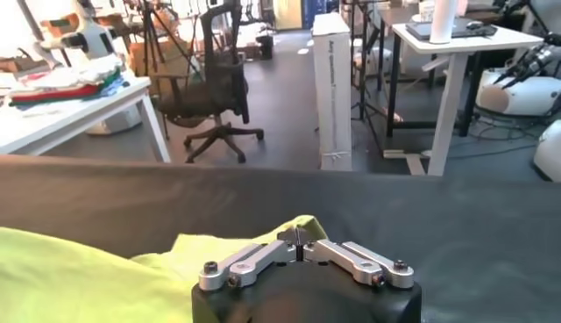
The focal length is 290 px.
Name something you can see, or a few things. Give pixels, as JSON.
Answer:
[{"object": "T-shirt", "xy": [80, 272]}]

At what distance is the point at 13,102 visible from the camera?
87.7 cm

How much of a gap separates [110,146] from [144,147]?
1.169ft

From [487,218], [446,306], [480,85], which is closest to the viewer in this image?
[446,306]

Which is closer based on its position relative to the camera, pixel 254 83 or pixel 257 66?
pixel 254 83

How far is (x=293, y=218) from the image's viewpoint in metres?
0.340

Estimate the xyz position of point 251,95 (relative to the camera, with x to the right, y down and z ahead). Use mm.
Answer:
(-352, -805, 3273)

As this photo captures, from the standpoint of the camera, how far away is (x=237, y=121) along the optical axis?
101.37 inches

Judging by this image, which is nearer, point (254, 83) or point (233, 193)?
point (233, 193)

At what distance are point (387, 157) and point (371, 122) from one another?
1.286ft

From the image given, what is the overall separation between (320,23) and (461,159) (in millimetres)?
1247

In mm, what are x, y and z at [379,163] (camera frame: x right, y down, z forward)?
(597, -17, 1759)

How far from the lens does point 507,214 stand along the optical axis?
307 millimetres

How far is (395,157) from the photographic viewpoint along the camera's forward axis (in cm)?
179.2

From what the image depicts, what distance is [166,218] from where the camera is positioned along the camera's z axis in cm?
36.6

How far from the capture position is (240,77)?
73.50 inches

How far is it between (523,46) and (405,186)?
88.8 centimetres

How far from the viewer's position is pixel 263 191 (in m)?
0.388
